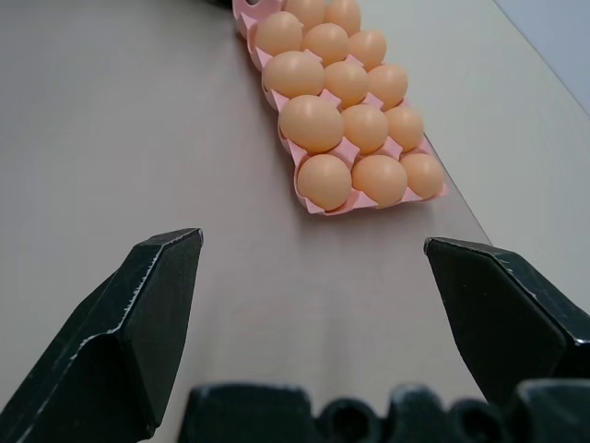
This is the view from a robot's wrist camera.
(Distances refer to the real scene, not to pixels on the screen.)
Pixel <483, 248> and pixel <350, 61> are 294 mm apart.
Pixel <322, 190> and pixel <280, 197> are 38 mm apart.
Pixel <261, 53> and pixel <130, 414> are 292 mm apart.
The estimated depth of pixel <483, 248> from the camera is 79 mm.
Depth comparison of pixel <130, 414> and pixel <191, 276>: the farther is pixel <191, 276>.
